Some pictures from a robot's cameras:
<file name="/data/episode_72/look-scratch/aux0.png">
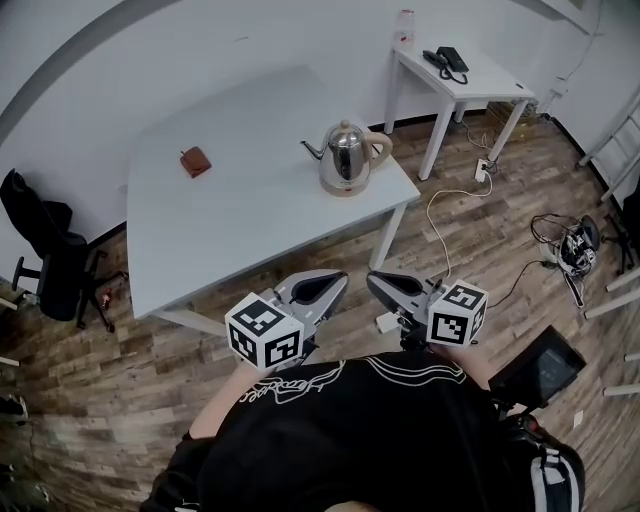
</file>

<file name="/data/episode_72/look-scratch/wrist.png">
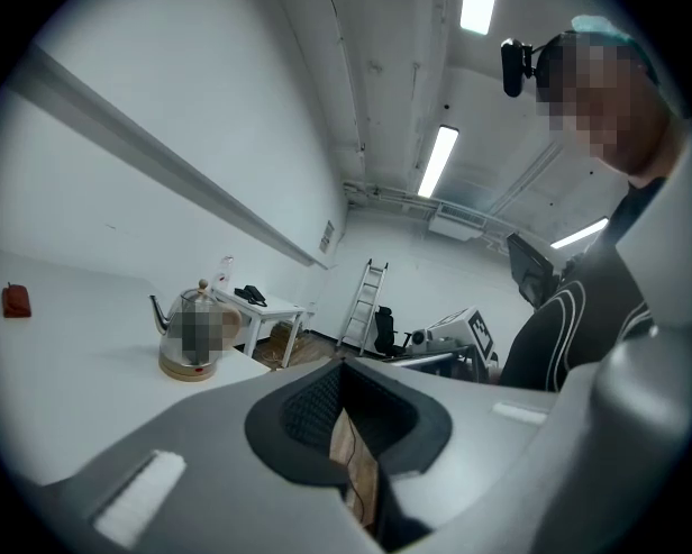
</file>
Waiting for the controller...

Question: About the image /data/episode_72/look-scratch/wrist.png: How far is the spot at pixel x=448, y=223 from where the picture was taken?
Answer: 2.85 m

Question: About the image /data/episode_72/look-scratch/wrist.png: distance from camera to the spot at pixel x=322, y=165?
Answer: 2.12 m

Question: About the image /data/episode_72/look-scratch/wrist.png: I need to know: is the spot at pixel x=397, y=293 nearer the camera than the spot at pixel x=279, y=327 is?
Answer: no

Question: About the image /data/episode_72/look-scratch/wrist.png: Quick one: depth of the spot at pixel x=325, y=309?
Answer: 3.60 m

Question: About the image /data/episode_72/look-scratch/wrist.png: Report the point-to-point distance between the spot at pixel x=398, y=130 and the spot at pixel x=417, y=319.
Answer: 3.28 m

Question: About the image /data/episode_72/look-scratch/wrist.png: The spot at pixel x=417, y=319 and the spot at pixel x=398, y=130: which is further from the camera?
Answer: the spot at pixel x=417, y=319

